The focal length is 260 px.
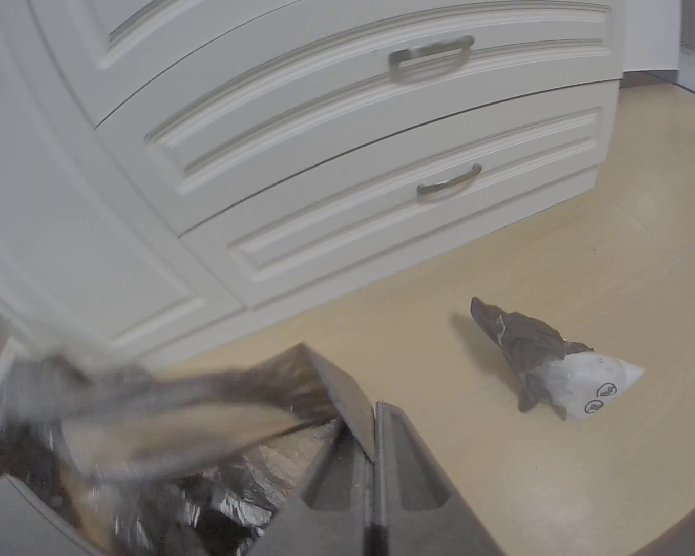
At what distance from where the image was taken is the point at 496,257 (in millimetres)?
448

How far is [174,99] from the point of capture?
22.9cm

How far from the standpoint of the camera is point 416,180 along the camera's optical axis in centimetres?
36.4

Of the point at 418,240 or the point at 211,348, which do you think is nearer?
the point at 418,240

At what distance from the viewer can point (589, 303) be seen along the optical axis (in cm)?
32.5

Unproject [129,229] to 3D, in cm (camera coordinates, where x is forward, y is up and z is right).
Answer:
(31.9, 6.6, -31.6)

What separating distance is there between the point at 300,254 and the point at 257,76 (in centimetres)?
26.0

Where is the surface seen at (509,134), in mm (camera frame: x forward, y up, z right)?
(328, 219, 244)

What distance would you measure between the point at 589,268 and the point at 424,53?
0.435 m

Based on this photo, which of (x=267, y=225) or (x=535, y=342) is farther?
(x=267, y=225)

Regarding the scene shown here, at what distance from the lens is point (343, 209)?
378 millimetres

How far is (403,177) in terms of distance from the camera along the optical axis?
0.358 metres

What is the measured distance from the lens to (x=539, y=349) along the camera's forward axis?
22.9 cm

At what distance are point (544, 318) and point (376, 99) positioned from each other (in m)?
0.394

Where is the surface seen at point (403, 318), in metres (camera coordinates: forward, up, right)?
(0.444, -0.069, 0.095)

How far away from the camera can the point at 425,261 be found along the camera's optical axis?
50.0 cm

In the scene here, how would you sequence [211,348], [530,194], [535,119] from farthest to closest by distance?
1. [211,348]
2. [530,194]
3. [535,119]

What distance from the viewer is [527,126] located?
32.0 cm

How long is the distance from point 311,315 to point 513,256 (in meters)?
0.403

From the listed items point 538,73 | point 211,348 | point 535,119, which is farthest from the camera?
point 211,348

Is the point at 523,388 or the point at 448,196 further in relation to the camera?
the point at 448,196

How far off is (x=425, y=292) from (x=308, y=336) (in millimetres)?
229

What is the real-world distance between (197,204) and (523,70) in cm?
48.1
